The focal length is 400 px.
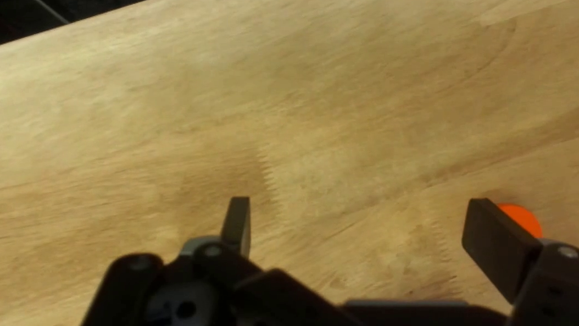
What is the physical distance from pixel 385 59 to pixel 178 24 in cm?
11.7

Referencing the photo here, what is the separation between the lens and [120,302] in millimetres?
91

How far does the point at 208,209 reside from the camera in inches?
8.70

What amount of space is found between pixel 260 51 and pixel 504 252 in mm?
155

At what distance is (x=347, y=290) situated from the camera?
0.738 feet

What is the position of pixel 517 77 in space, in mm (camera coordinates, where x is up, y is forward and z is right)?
(48, 232, 130)

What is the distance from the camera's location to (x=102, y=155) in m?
0.22

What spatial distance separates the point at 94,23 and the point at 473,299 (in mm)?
261

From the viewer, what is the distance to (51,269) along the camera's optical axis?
0.707 ft

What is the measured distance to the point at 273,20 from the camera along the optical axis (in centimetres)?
22.5

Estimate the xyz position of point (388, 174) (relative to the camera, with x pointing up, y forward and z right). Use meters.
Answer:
(-0.007, 0.227, 0.056)

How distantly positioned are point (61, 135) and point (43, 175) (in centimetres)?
2.4

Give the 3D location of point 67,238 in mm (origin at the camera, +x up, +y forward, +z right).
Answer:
(-41, 216, -120)

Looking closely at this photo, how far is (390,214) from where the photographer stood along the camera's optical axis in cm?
22.7

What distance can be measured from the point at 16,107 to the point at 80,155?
4.3 cm

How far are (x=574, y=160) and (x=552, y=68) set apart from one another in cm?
5.4

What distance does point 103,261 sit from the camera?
217 mm

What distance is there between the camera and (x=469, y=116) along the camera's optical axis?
0.23 m
